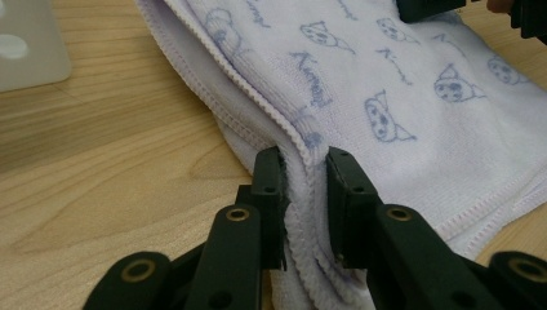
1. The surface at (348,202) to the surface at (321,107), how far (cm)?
4.2 cm.
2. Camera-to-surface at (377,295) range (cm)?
7.0 cm.
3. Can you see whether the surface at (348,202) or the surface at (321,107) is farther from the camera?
The surface at (321,107).
